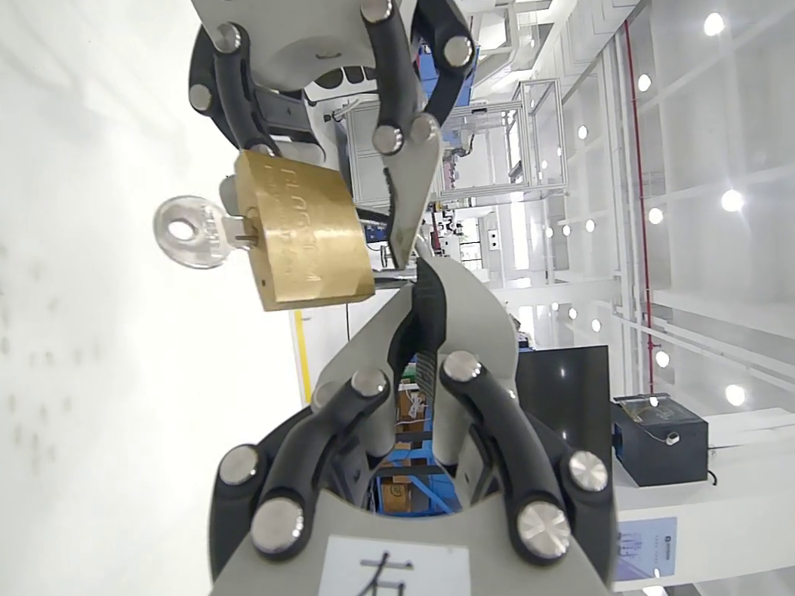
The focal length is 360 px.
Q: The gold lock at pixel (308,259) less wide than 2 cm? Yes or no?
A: No.
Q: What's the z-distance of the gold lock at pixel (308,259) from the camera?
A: The camera sees the gold lock at pixel (308,259) at a depth of 0.110 m.
